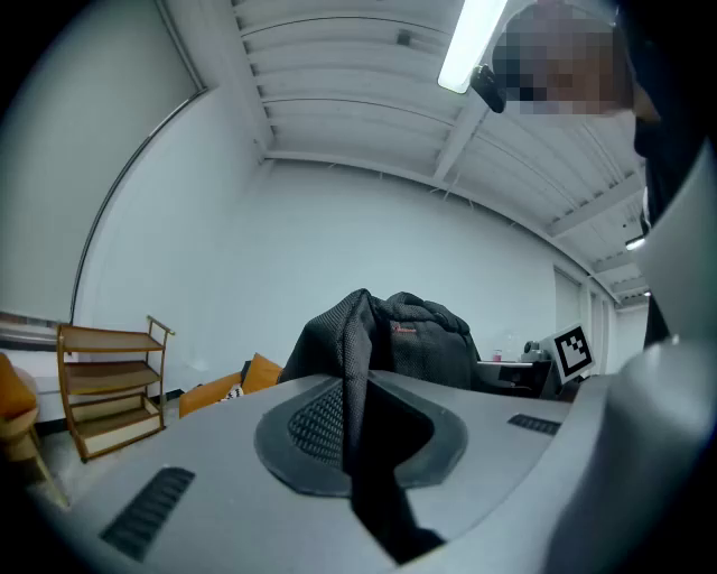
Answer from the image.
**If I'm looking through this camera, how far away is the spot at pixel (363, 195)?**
About 148.6 cm

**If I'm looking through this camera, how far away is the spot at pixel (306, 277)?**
About 132.5 cm

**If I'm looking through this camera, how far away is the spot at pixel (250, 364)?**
About 107.6 cm

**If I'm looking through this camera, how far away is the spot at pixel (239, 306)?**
About 123.2 cm

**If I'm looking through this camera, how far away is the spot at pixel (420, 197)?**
About 153.1 cm

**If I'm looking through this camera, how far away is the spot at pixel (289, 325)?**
About 124.5 cm

